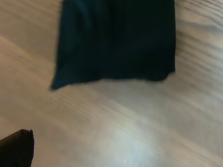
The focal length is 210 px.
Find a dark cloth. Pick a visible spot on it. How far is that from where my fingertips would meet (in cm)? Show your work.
Where the fingertips would meet: at (132, 142), depth: about 9.5 cm
Dark cloth: at (116, 22), depth: about 20.5 cm
Ahead = object depth - fingertip depth = 20.5 - 9.5 = 11.0 cm
Right of the fingertips: about -1.6 cm
Down from the fingertips: about -7.8 cm
Total distance = sqrt(ahead^2 + right^2 + down^2) = sqrt(11.0^2 + (-1.6)^2 + (-7.8)^2) = 13.6 cm
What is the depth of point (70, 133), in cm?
27.3
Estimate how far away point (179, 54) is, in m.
0.215
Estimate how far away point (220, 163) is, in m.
0.231
